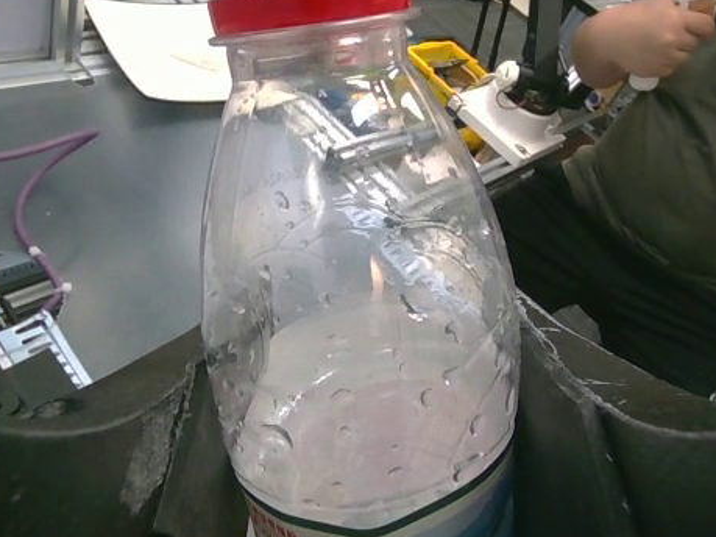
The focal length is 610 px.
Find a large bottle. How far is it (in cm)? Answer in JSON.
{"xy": [359, 328], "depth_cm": 8.6}
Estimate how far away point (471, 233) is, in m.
0.096
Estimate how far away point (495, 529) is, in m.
0.101
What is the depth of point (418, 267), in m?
0.089
